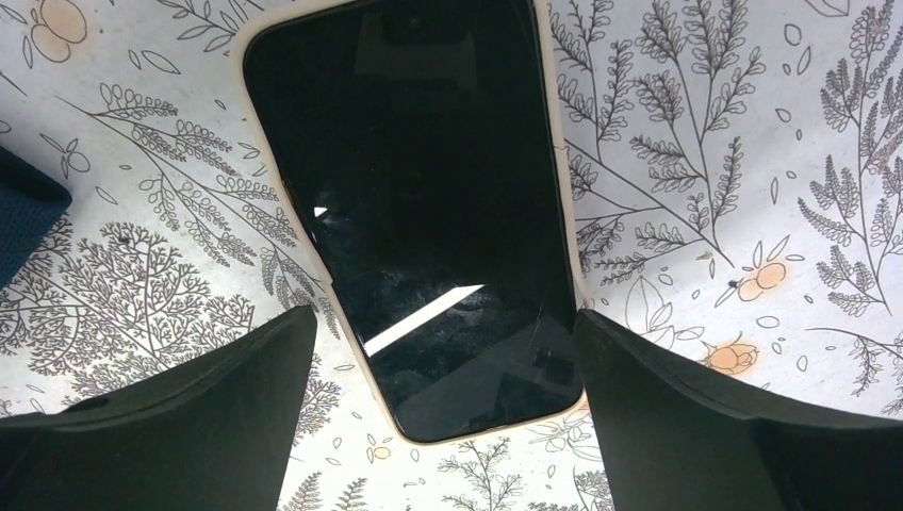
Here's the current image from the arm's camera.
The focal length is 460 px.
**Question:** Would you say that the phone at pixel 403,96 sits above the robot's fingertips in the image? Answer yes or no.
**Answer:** yes

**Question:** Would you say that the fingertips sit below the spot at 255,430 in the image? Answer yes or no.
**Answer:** no

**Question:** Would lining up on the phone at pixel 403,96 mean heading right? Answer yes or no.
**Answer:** no

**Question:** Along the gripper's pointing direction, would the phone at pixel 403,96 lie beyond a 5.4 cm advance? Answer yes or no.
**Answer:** no

